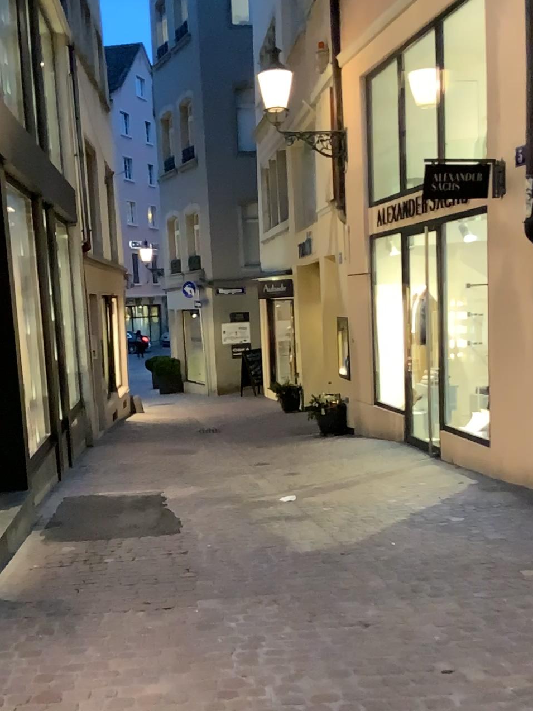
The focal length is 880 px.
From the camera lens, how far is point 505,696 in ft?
10.3

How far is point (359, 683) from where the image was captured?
10.9ft

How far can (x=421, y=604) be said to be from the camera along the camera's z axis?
430 centimetres

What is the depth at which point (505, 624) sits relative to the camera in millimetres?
3925

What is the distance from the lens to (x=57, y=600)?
449 cm

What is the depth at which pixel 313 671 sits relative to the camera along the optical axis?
3469mm

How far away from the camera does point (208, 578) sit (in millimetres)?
4905
